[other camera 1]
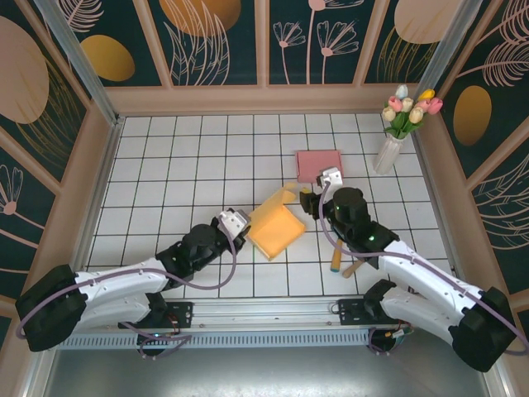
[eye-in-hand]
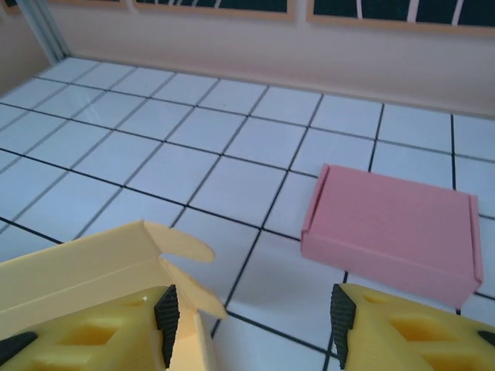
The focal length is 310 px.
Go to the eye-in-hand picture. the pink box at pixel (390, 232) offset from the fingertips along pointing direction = 169 millimetres.
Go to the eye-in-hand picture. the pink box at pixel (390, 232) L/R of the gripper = Right.
